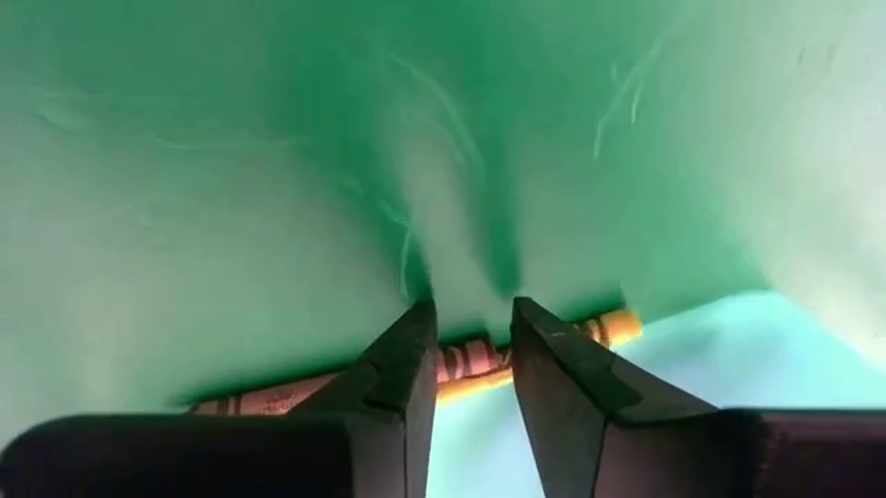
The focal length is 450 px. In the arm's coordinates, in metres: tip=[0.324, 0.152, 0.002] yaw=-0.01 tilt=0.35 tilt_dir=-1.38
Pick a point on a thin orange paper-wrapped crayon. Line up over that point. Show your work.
Thin orange paper-wrapped crayon: pixel (471, 367)
Spot straight below the gripper: (481, 307)
Gap right in the image ≈ -0.003 m
Gap up in the image ≈ -0.014 m
Image right, in the arm's axes = (cos(yaw), sin(yaw)) = (cos(-0.01), sin(-0.01)) = (1.000, -0.010)
Image up, in the arm's axes = (-sin(yaw), cos(yaw)) = (0.010, 1.000)
Move = gap right × image right + gap up × image up = -0.003 × (1.000, -0.010) + (-0.014) × (0.010, 1.000) = (-0.003, -0.014) m
New position = tip + move = (0.324, 0.152) + (-0.003, -0.014) = (0.321, 0.138) m
Length of the move = √((-0.003)² + (-0.014)²) = 0.014 m
Already lined up (within 0.02 m)? 0.014 < 0.02, so yes
